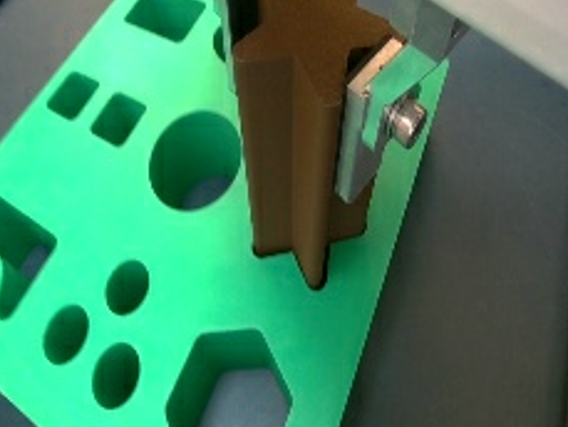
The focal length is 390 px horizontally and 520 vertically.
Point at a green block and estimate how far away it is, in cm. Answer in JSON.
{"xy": [110, 309], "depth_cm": 18.6}
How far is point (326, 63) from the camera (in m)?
0.12
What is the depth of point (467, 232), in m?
0.24
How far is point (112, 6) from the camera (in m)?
0.28
